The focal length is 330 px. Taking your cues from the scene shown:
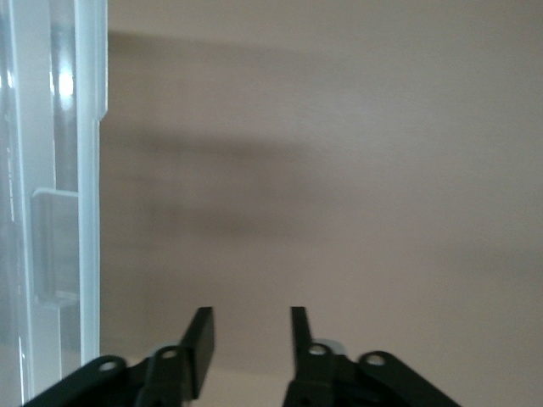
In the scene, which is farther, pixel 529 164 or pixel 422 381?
pixel 529 164

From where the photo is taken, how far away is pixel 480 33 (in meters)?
0.346

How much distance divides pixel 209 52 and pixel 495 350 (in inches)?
20.10

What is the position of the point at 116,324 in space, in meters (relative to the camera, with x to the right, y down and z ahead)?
(-0.214, 0.163, 0.444)

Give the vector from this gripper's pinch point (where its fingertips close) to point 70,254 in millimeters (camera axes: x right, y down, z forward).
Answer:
(-136, -24, 72)

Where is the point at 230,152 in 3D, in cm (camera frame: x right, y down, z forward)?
(-5.1, -6.2, 38.8)

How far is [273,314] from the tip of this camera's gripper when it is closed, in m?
0.277

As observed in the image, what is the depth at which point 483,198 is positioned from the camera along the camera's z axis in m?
0.382

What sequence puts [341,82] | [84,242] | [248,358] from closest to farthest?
1. [84,242]
2. [341,82]
3. [248,358]

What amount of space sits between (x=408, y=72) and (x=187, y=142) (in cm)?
26.2

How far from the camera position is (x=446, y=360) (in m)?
0.428

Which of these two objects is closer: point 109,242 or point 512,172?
point 512,172

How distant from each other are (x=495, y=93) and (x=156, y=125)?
38.4 centimetres

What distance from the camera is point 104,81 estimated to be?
0.202 metres

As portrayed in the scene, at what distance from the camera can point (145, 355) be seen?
0.450 m

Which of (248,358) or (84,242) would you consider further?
(248,358)

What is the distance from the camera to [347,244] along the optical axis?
1.323 feet

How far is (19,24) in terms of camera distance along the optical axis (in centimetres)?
19.8

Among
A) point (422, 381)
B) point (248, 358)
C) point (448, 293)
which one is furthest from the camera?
point (248, 358)

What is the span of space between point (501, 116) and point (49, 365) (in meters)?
0.496

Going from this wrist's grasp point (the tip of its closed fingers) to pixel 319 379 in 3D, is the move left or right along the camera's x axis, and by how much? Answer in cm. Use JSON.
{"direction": "right", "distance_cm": 2.4}

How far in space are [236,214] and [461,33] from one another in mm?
319

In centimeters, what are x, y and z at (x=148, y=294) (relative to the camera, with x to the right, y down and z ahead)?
(-16.5, 11.9, 43.3)

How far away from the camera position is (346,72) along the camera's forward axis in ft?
1.187

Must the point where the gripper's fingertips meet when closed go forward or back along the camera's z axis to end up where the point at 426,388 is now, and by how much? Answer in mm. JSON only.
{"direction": "back", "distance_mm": 70}

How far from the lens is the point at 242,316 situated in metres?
0.432

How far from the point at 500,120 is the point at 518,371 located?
0.326 metres
